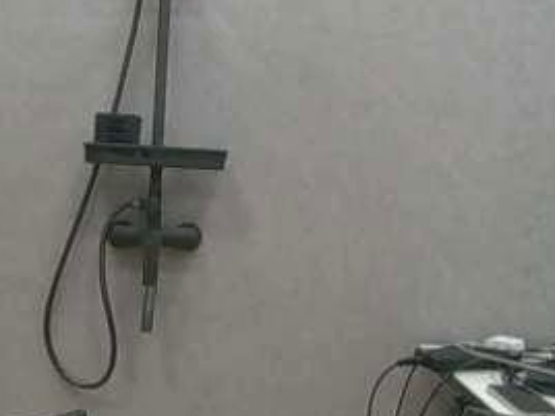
What's the depth to the spot at pixel <34, 323>, in feet? Answer: 5.5 feet.
is the camera less than 3 feet away from the spot at pixel <537, 375> Answer: no
Quick one: depth of the spot at pixel <334, 205>, in feet? Answer: Approximately 5.7 feet.
What's the depth of the spot at pixel <247, 174> in this frame, in feet? Answer: Roughly 5.6 feet from the viewpoint.
Range to the spot at pixel <197, 121>, in feet? Answer: The depth is 5.5 feet.
Need depth of the spot at pixel <386, 170> from the camera. (Unit: feet) Answer: 5.7 feet.
The spot at pixel <413, 32> — depth, in feet? Answer: 5.6 feet, roughly.
